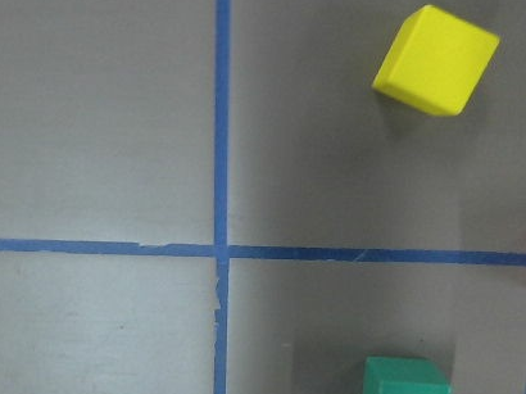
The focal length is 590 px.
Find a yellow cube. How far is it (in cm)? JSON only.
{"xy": [439, 55], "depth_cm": 35.4}
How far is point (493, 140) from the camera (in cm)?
41.2
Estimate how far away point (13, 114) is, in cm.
43.6
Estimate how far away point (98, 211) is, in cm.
44.9
